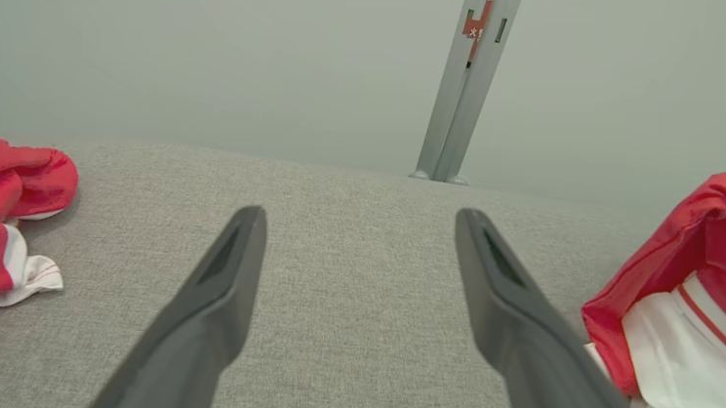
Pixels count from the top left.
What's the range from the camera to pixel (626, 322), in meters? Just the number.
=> 0.278
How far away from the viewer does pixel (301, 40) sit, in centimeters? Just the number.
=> 68.2
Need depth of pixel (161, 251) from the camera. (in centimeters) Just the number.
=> 29.4
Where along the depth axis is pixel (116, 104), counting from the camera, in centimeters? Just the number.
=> 70.8
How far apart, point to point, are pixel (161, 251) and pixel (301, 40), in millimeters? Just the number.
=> 472
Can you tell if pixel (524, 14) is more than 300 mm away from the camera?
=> yes
